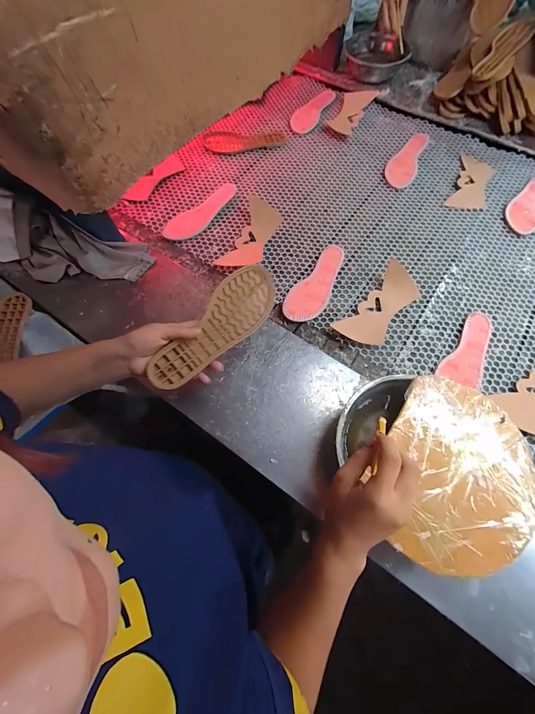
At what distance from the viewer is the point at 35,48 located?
1.063ft

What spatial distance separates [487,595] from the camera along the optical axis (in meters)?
0.363

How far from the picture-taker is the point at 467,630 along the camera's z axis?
348 millimetres

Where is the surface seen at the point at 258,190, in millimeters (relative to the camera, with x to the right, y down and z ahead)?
(-25, -440, 710)

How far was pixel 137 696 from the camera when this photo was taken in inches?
5.98

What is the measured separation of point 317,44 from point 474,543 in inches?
46.65

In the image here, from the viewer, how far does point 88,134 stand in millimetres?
417

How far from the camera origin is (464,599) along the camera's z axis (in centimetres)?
36.0

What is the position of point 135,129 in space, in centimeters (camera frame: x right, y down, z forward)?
(-22.8, -39.4, 46.4)

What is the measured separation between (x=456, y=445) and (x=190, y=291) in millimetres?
520

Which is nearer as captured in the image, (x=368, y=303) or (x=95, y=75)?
(x=95, y=75)

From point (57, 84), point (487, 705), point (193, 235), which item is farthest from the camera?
point (487, 705)

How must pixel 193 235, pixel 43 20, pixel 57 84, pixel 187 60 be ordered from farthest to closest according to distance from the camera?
pixel 193 235 → pixel 187 60 → pixel 57 84 → pixel 43 20

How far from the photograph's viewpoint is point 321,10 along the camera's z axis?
0.689 m

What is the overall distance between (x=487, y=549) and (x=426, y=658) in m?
1.126

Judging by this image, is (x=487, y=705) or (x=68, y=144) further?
(x=487, y=705)

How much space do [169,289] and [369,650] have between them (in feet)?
4.909

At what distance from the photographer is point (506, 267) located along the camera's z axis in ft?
2.022

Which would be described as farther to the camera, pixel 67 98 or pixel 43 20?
pixel 67 98

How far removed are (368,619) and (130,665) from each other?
1.395 metres

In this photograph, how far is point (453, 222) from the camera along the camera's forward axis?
671mm

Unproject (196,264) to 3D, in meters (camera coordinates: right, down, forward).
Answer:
(-0.164, -0.213, 0.619)

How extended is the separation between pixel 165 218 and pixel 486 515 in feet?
2.715
